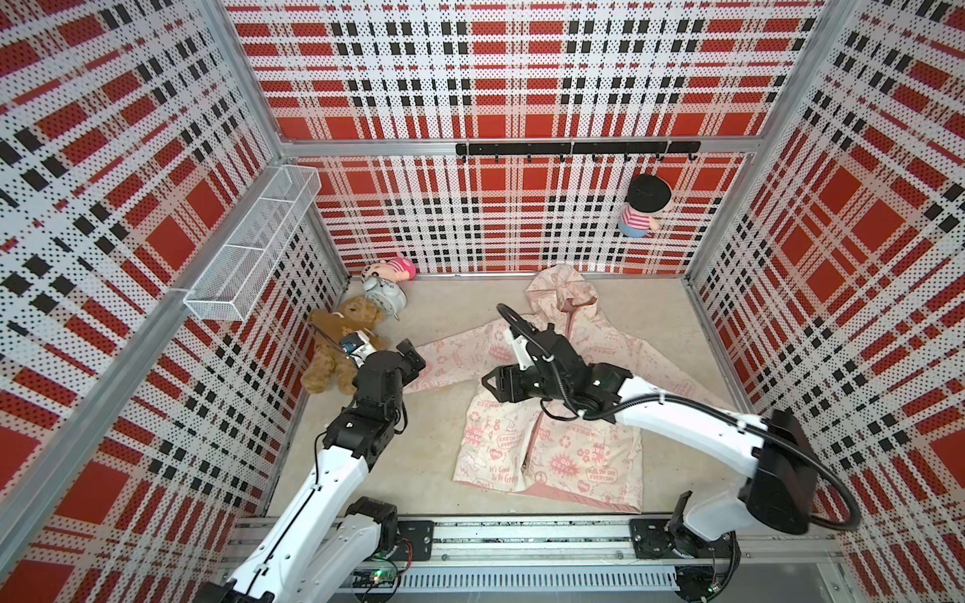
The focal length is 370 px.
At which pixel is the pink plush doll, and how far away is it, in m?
(396, 270), 1.177 m
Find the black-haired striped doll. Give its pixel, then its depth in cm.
(647, 194), 94.2 cm
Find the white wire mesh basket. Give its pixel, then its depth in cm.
(223, 290), 69.3 cm
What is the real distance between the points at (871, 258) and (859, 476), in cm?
41.1
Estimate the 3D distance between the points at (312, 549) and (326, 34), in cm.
91.6
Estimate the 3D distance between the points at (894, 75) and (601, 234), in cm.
67.5
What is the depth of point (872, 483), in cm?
67.5
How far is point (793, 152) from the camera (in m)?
0.85
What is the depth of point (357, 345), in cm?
66.2
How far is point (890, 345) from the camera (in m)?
0.64
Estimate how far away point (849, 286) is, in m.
0.71
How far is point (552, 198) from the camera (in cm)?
106.6
